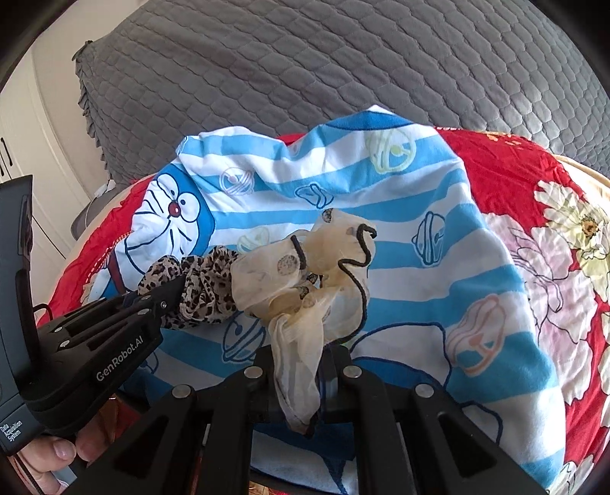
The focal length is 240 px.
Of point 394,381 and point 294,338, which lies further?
point 394,381

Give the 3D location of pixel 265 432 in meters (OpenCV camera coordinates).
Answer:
(-0.016, 0.071, 0.080)

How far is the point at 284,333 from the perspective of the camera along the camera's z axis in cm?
8.3

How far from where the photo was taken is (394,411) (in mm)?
63

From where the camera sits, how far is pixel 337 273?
0.296ft

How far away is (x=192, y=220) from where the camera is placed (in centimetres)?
24.1

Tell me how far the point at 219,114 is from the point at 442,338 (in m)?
0.53

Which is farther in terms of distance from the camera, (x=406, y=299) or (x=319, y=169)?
(x=319, y=169)

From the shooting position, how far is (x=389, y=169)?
15.6 cm

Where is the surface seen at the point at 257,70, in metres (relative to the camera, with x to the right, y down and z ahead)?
(-0.085, -0.371, 0.322)

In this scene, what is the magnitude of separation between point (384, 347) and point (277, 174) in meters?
0.16

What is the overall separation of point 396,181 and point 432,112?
31.6cm

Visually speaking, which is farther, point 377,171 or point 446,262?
point 377,171

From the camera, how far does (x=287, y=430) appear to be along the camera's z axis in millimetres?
80

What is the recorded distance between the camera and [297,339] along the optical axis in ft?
0.26

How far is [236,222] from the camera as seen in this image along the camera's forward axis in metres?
0.23

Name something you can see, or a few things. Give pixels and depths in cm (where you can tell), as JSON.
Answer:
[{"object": "sheer beige scrunchie", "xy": [305, 274], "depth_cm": 9.5}, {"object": "white cabinet", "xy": [23, 133]}]

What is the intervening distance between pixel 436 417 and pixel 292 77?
48.1 cm
